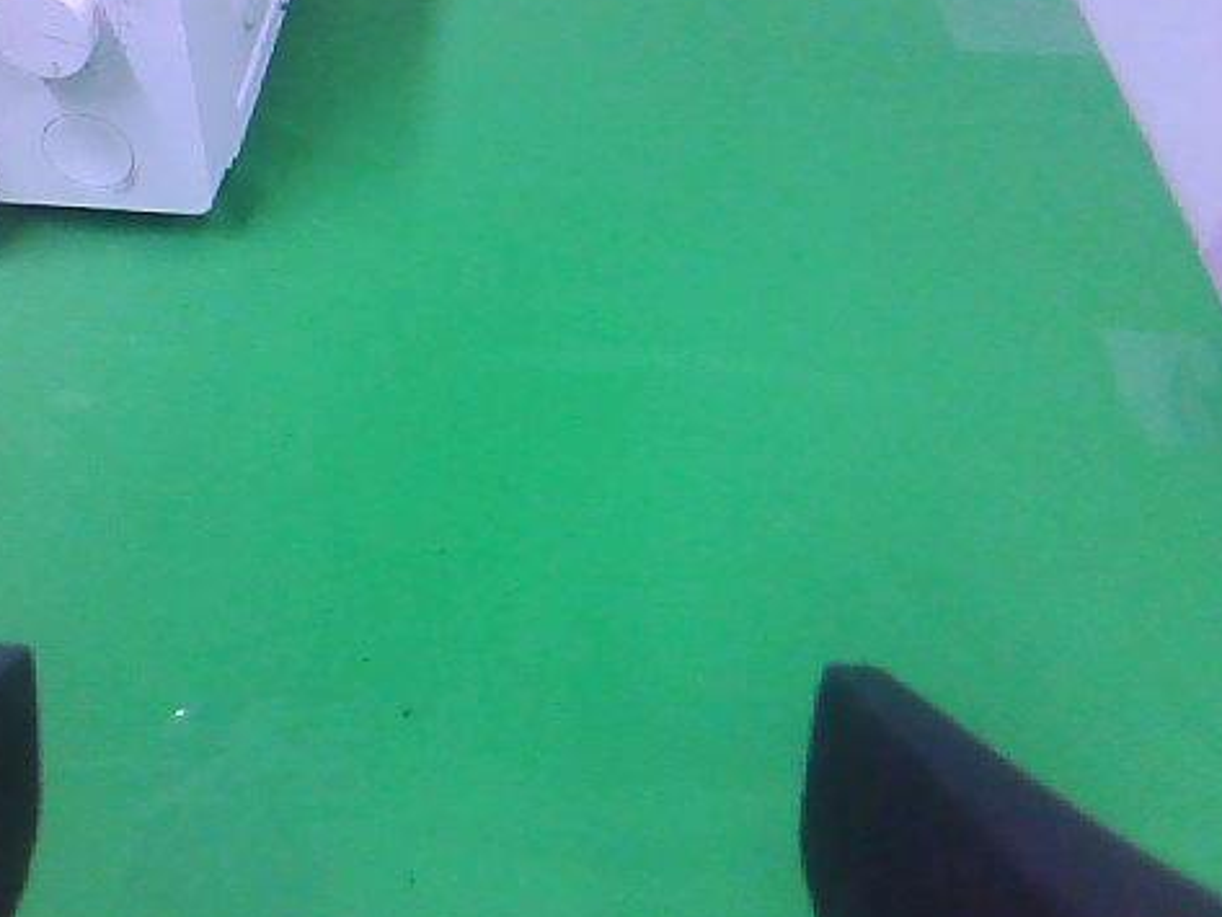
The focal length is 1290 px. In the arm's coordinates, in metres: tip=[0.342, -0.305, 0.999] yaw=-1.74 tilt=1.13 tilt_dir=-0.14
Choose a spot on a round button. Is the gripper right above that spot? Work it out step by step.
Round button: at (42, 9)
Going straight down, the gripper lands: below the image
Gap right in the image ≈ -0.135 m
Gap up in the image ≈ 0.345 m
Image right, in the arm's axes = (cos(yaw), sin(yaw)) = (cos(-1.74), sin(-1.74)) = (-0.168, -0.986)
Image up, in the arm's axes = (-sin(yaw), cos(yaw)) = (0.986, -0.168)
Move = gap right × image right + gap up × image up = -0.135 × (-0.168, -0.986) + 0.345 × (0.986, -0.168) = (0.363, 0.075) m
Goal = tip + move = (0.342, -0.305) + (0.363, 0.075) = (0.705, -0.230) m
Distance to move = √(0.363² + 0.075²) = 0.371 m
Lined up (within 0.02 m)? 0.371 ≥ 0.02, so no
